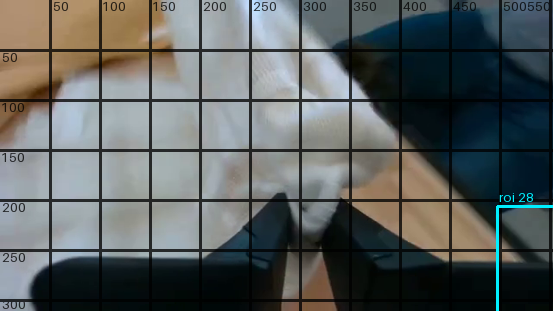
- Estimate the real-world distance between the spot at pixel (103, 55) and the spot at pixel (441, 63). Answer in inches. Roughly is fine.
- 29 in.
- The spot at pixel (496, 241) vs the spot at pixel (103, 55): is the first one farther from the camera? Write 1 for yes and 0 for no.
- 0
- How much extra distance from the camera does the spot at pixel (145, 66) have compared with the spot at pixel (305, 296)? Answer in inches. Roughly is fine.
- 4 in.
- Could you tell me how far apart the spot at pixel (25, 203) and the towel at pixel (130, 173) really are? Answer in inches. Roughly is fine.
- 3 in.
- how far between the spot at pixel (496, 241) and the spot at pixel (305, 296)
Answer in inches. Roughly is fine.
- 8 in.
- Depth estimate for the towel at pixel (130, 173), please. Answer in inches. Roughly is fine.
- 10 in.
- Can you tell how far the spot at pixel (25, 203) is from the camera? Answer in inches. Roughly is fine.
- 9 in.
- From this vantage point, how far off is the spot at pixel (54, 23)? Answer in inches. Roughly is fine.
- 12 in.
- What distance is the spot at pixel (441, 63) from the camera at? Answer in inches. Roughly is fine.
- 28 in.
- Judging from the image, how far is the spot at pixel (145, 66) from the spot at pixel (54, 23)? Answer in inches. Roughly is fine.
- 4 in.
